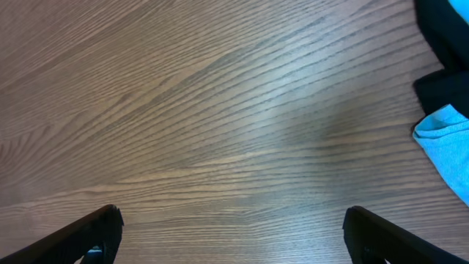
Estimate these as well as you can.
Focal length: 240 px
- Tell me the horizontal and vertical moves to align the end effector with the black garment at <442, 88>.
- Shift it 17.3 cm to the right and 2.2 cm up.
- Lateral shift needed to align the end effector with the light-blue cloth at <442, 130>?
- Estimate: 17.7 cm to the right.
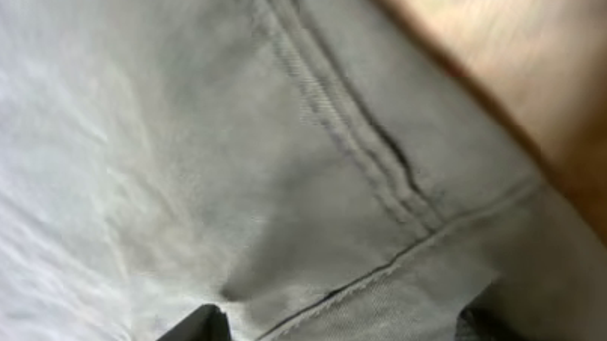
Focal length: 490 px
- Tell me the horizontal and vertical moves to align the end effector with the grey shorts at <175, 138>.
- Shift it 3.9 cm to the left and 2.7 cm up.
